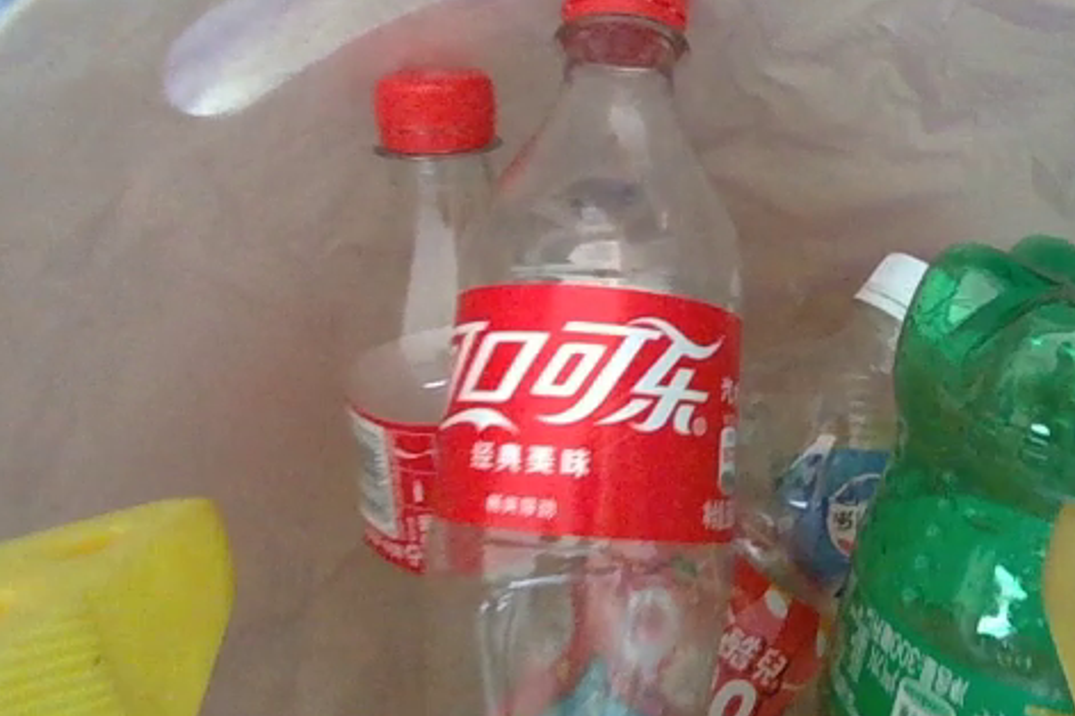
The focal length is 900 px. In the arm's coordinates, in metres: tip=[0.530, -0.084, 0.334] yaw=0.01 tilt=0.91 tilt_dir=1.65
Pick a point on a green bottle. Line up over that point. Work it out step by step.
Green bottle: at (1053, 384)
Where the gripper would land: (672, 591)
Error right in the picture ≈ 0.066 m
Error up in the picture ≈ 0.031 m
Picture right, in the arm's axes = (cos(yaw), sin(yaw)) = (cos(0.01), sin(0.01)) = (1.000, 0.010)
Picture up, in the arm's axes = (-sin(yaw), cos(yaw)) = (-0.010, 1.000)
Move = error right × picture right + error up × picture up = 0.066 × (1.000, 0.010) + 0.031 × (-0.010, 1.000) = (0.066, 0.032) m
New position = tip + move = (0.530, -0.084) + (0.066, 0.032) = (0.596, -0.052) m
Length of the move = √(0.066² + 0.032²) = 0.073 m
Lined up to begin with (within 0.02 m)? 0.073 ≥ 0.02, so no
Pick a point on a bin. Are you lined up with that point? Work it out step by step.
Bin: at (982, 26)
Where the gripper would land: (672, 591)
Error right in the picture ≈ 0.068 m
Error up in the picture ≈ 0.109 m
Picture right, in the arm's axes = (cos(yaw), sin(yaw)) = (cos(0.01), sin(0.01)) = (1.000, 0.010)
Picture up, in the arm's axes = (-sin(yaw), cos(yaw)) = (-0.010, 1.000)
Move = error right × picture right + error up × picture up = 0.068 × (1.000, 0.010) + 0.109 × (-0.010, 1.000) = (0.067, 0.110) m
New position = tip + move = (0.530, -0.084) + (0.067, 0.110) = (0.597, 0.026) m
Length of the move = √(0.067² + 0.110²) = 0.129 m
Lined up (within 0.02 m)? 0.129 ≥ 0.02, so no
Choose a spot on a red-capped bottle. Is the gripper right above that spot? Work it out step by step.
Red-capped bottle: at (587, 441)
Where the gripper would land: (672, 591)
Error right in the picture ≈ -0.014 m
Error up in the picture ≈ 0.025 m
Picture right, in the arm's axes = (cos(yaw), sin(yaw)) = (cos(0.01), sin(0.01)) = (1.000, 0.010)
Picture up, in the arm's axes = (-sin(yaw), cos(yaw)) = (-0.010, 1.000)
Move = error right × picture right + error up × picture up = -0.014 × (1.000, 0.010) + 0.025 × (-0.010, 1.000) = (-0.014, 0.025) m
New position = tip + move = (0.530, -0.084) + (-0.014, 0.025) = (0.516, -0.059) m
Length of the move = √((-0.014)² + 0.025²) = 0.029 m
Lined up (within 0.02 m)? 0.029 ≥ 0.02, so no
